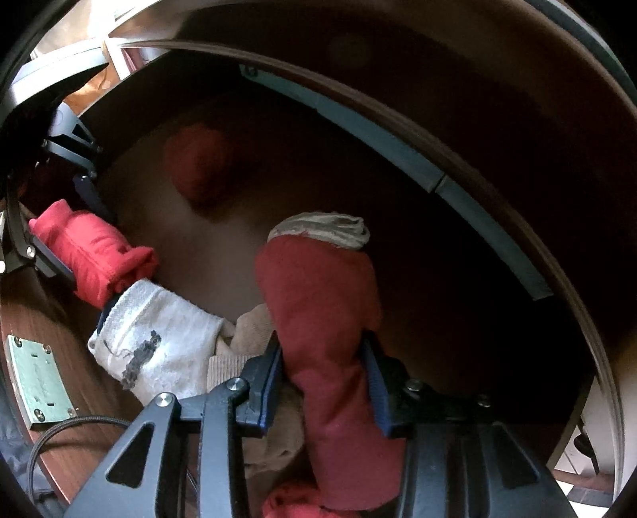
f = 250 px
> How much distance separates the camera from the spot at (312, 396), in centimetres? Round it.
9 centimetres.
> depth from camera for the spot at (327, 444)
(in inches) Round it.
I'd say 3 inches.
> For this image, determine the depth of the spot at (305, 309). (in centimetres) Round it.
Close to 11 centimetres.
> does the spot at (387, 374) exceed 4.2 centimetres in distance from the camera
Yes
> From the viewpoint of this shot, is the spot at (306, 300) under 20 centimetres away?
Yes
